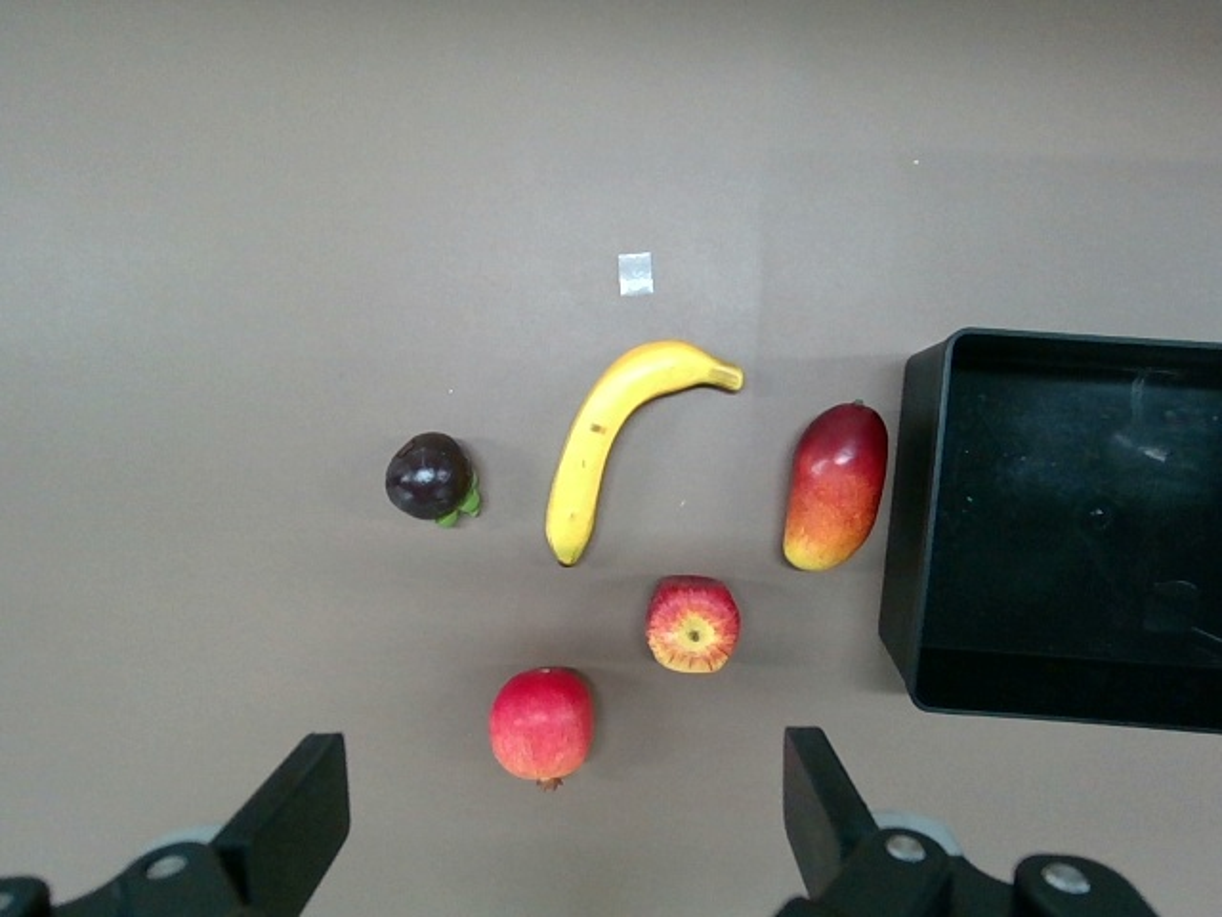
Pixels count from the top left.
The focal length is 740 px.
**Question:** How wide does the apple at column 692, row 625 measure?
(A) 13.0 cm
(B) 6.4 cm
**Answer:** (B) 6.4 cm

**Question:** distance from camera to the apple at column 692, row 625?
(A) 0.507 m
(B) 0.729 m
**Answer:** (A) 0.507 m

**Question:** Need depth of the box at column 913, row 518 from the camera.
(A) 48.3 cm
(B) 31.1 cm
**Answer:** (A) 48.3 cm

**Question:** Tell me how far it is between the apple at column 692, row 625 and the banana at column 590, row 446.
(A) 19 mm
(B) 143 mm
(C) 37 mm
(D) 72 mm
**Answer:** (B) 143 mm

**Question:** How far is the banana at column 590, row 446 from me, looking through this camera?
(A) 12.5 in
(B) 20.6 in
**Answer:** (B) 20.6 in

